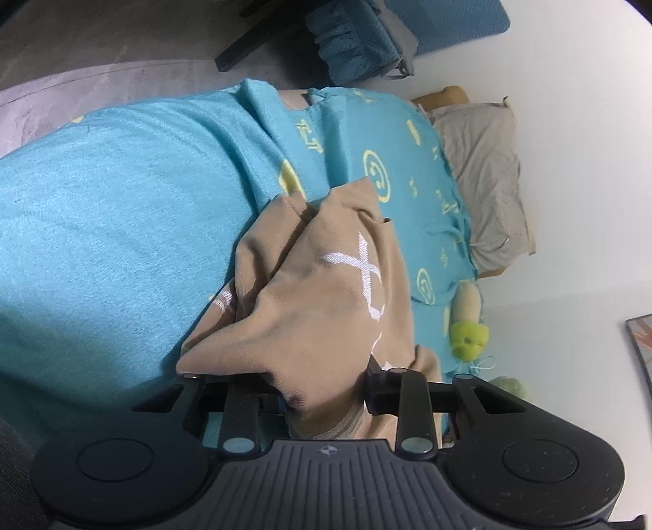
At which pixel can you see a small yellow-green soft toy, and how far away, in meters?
(468, 330), 0.649 meters

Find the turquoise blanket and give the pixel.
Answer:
[122,228]

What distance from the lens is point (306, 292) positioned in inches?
5.08

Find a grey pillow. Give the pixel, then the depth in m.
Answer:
(481, 179), 0.976 m

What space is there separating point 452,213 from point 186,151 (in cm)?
82.1

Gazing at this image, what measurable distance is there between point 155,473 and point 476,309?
2.479 ft

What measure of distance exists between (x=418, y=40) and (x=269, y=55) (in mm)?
619

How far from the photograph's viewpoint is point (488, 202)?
1012 millimetres

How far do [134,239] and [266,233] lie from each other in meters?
0.070

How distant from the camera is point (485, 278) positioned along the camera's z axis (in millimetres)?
1411

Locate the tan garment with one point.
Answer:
(326, 294)

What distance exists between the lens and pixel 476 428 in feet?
0.203

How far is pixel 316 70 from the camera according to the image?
1084 mm

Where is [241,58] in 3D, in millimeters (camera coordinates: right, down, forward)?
(-253, -641, 665)

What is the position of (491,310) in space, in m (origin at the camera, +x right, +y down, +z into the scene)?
(0.883, 0.148, 1.495)

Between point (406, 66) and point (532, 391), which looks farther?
point (532, 391)

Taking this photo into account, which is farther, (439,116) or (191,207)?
(439,116)

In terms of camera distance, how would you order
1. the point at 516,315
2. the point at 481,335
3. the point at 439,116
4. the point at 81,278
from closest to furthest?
the point at 81,278
the point at 481,335
the point at 439,116
the point at 516,315

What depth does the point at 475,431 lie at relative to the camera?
0.061 m

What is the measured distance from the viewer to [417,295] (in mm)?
451

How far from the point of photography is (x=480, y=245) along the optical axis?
3.601ft
